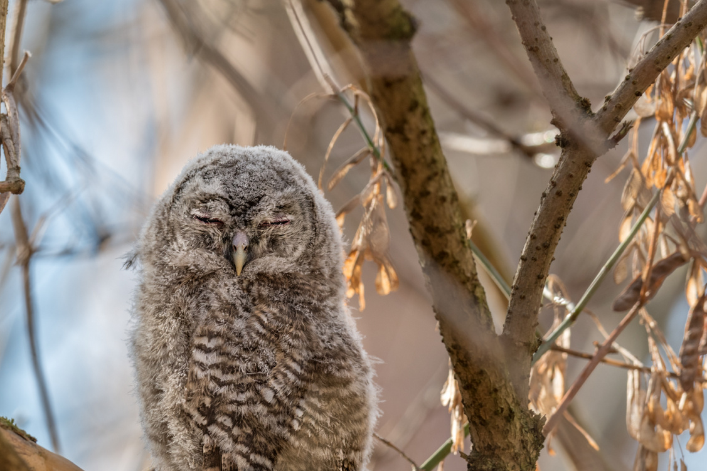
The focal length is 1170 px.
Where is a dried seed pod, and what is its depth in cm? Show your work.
Position in the image: (692, 346)
Endpoints: (686, 392), (699, 299)
Span in pixels = √((699 − 686)² + (392 − 299)²) = 94 px
Physical span ≈ 5.3 cm
Distance from the camera = focal length × physical span ÷ span in pixels = 1170 × 5.3 ÷ 94 = 66.0 cm
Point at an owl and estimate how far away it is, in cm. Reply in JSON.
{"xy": [256, 369], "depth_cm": 63.5}
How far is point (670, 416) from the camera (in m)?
0.667
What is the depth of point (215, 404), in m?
0.633
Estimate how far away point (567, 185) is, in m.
0.531
